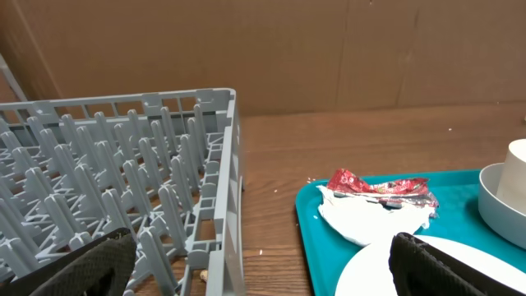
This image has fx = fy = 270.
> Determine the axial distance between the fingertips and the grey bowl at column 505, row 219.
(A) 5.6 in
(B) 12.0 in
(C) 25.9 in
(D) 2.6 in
(A)
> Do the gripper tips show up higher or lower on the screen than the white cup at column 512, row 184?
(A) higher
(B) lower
(B)
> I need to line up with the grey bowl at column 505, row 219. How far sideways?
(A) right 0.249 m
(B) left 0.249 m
(A)
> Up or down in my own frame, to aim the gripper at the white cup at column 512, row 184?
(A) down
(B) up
(A)
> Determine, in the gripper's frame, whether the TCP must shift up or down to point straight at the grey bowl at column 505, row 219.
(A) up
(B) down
(B)
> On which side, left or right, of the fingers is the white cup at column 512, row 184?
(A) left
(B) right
(B)
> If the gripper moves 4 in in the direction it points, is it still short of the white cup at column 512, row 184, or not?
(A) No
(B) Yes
(B)
